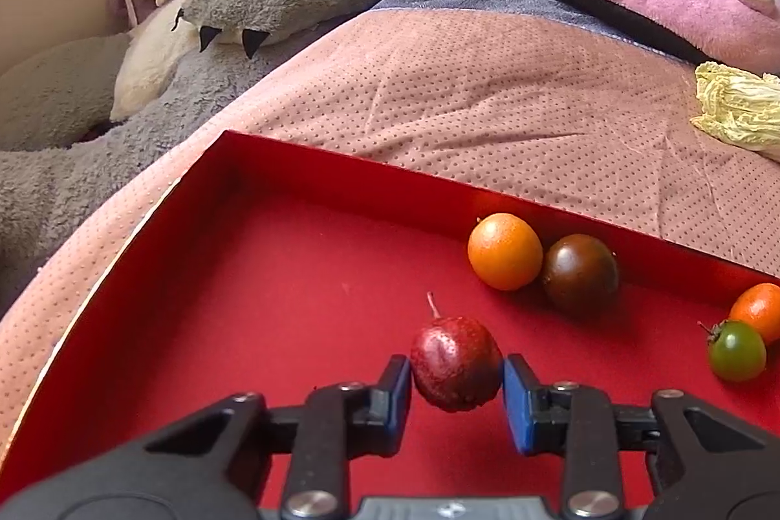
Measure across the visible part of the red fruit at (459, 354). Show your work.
Actual span ≈ 2.9 cm
Edge pixels: (441, 409), (472, 319)
Apparent span = √((472 - 441)² + (409 - 319)²) = 95 px
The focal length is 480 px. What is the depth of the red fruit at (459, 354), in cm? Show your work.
Depth = focal length · actual span / apparent span = 480 · 2.9 / 95 = 14.7 cm
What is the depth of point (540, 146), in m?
0.312
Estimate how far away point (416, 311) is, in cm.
21.3
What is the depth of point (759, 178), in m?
0.343
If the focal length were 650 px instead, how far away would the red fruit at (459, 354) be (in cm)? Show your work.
Depth = focal length · actual span / apparent span = 650 · 2.9 / 95 = 19.8 cm
